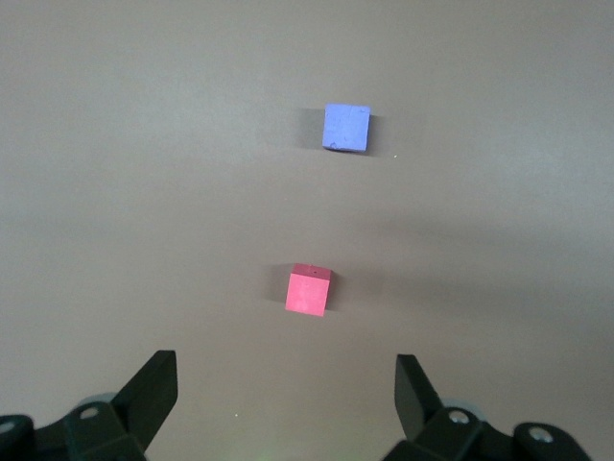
Please tell me the depth of the small pinkish-red matte foam cube at (310, 280) as seen from the camera. Answer in inches. Format: JSON
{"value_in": 22.0}
Determine the physical width of the small purple-blue matte foam cube at (346, 122). Answer in inches. Format: JSON
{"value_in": 2.4}
Measured side to side, is the small pinkish-red matte foam cube at (310, 280) larger than 1.2 inches? Format: JSON
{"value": true}
